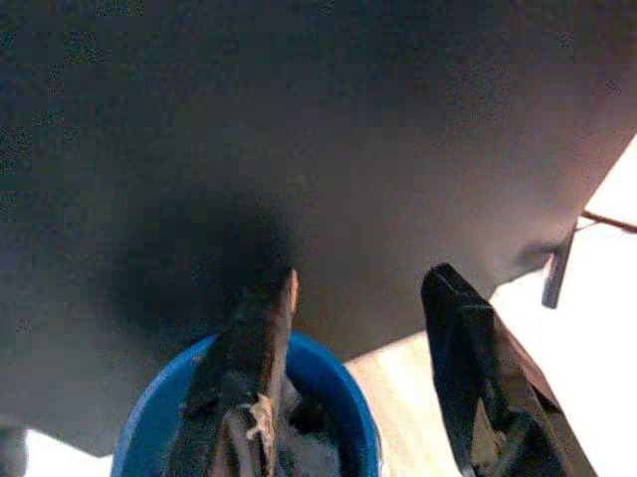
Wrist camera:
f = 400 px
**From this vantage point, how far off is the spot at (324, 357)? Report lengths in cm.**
46.1 centimeters.

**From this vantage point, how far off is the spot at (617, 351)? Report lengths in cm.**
71.3 centimeters.

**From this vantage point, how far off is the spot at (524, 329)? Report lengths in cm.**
74.1 centimeters.

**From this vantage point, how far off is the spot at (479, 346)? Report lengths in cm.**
7.1 centimeters.

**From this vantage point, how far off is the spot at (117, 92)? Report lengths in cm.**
24.6 centimeters.

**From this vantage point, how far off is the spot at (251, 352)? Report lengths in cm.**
7.0 centimeters.

